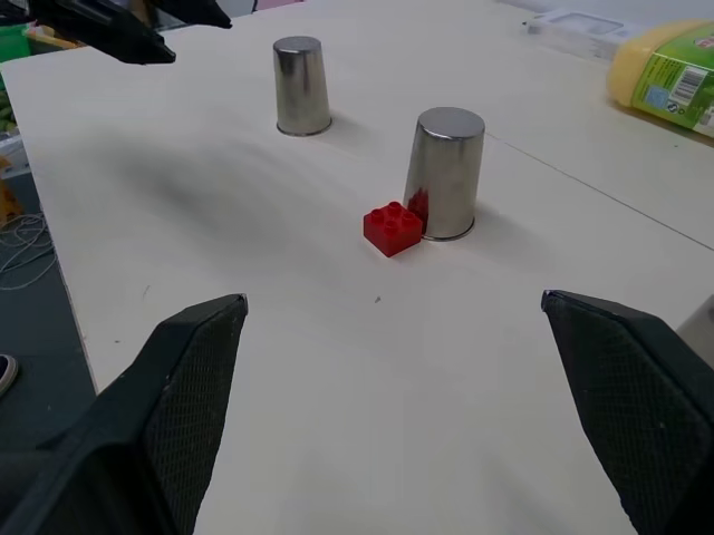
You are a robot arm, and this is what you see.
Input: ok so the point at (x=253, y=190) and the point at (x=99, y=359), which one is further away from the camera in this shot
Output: The point at (x=253, y=190) is farther.
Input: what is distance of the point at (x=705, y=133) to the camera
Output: Estimated at 41.0 cm.
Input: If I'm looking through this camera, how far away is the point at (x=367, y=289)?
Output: It's roughly 28.6 cm from the lens.
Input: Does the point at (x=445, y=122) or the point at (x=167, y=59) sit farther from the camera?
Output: The point at (x=445, y=122) sits farther back.
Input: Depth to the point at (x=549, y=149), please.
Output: I'd say 41.3 cm.
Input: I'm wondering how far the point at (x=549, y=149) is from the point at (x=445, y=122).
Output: Roughly 17.8 cm in a straight line.
